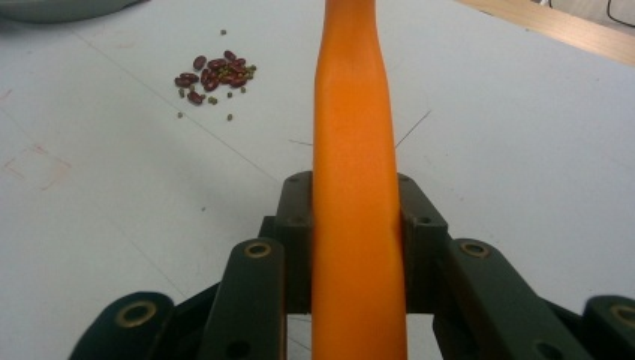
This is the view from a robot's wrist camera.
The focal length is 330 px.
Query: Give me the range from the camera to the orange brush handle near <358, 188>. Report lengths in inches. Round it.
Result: 3 in.
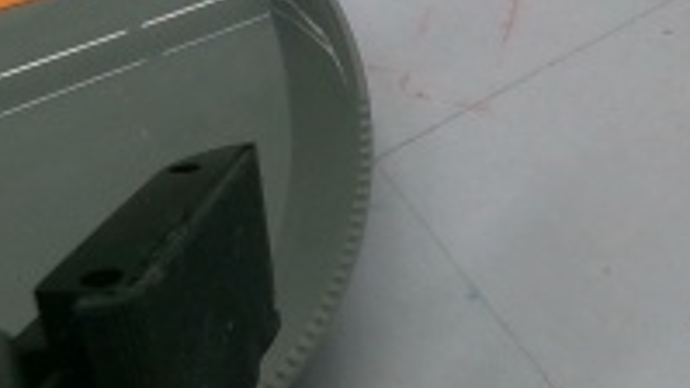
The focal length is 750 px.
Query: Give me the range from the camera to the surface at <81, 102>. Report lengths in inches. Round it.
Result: 8 in.
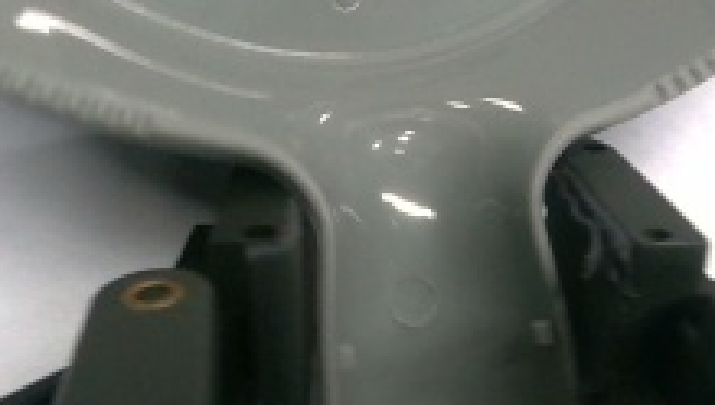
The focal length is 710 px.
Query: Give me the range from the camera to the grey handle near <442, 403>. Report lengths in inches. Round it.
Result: 3 in.
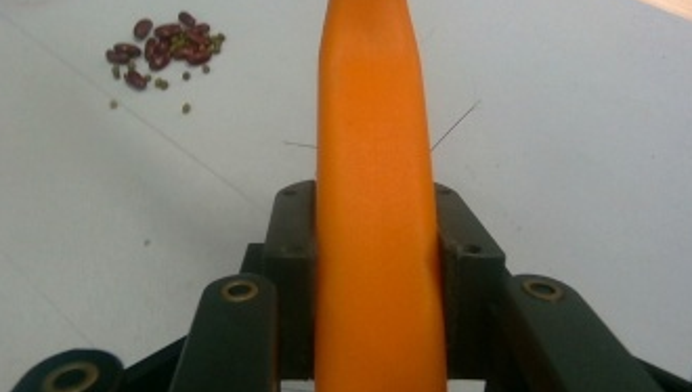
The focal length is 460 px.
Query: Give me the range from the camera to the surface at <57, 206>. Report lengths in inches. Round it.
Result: 8 in.
